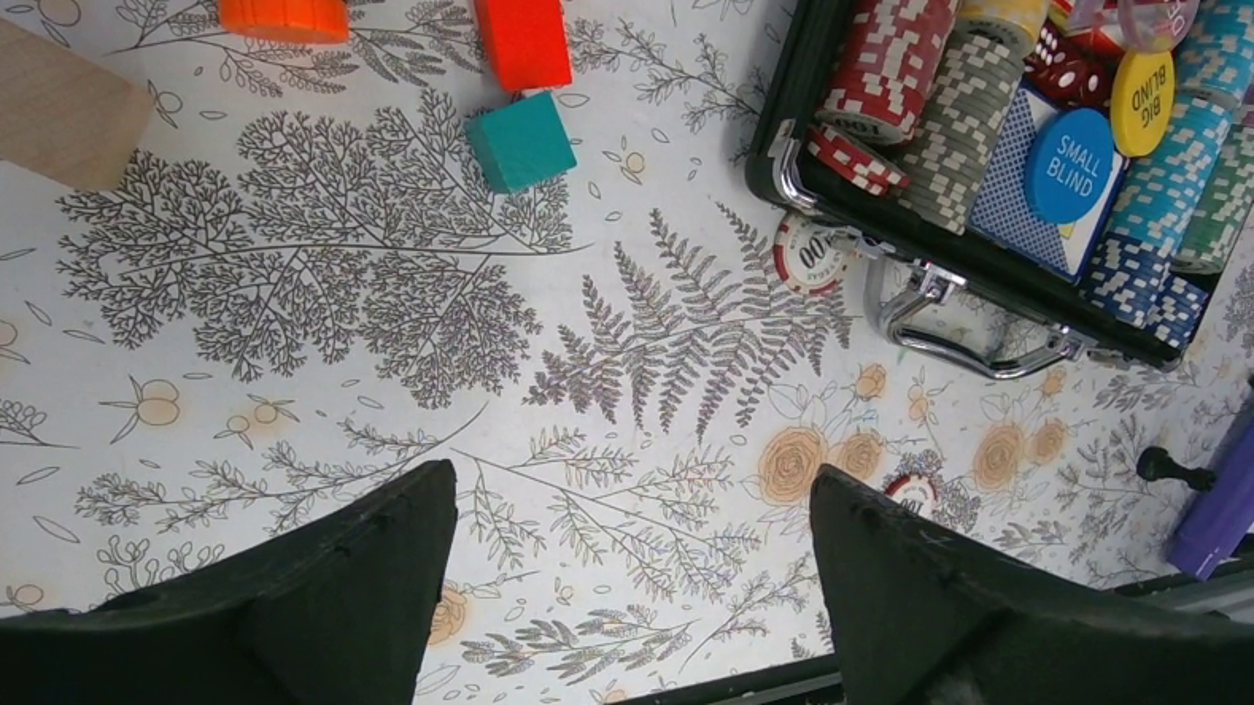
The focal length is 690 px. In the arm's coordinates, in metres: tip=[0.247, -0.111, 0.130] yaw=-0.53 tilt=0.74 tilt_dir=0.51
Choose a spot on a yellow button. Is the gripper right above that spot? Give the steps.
Yellow button: at (1146, 78)
Where the gripper would land: (494, 363)
Offset right in the picture ≈ 0.290 m
Offset up in the picture ≈ 0.115 m
Picture right, in the arm's axes = (cos(yaw), sin(yaw)) = (cos(-0.53), sin(-0.53)) = (0.863, -0.506)
Picture up, in the arm's axes = (-sin(yaw), cos(yaw)) = (0.506, 0.863)
Move = offset right × picture right + offset up × picture up = 0.290 × (0.863, -0.506) + 0.115 × (0.506, 0.863) = (0.308, -0.047) m
Goal = tip + move = (0.247, -0.111) + (0.308, -0.047) = (0.555, -0.158) m
Length of the move = √(0.308² + (-0.047)²) = 0.312 m
Lined up (within 0.02 m)? 0.312 ≥ 0.02, so no
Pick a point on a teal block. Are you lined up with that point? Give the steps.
Teal block: at (518, 138)
Where the gripper would land: (494, 363)
Offset right in the picture ≈ 0.004 m
Offset up in the picture ≈ 0.076 m
Picture right, in the arm's axes = (cos(yaw), sin(yaw)) = (cos(-0.53), sin(-0.53)) = (0.863, -0.506)
Picture up, in the arm's axes = (-sin(yaw), cos(yaw)) = (0.506, 0.863)
Move = offset right × picture right + offset up × picture up = 0.004 × (0.863, -0.506) + 0.076 × (0.506, 0.863) = (0.042, 0.064) m
Goal = tip + move = (0.247, -0.111) + (0.042, 0.064) = (0.289, -0.047) m
Length of the move = √(0.042² + 0.064²) = 0.077 m
Lined up (within 0.02 m)? 0.077 ≥ 0.02, so no
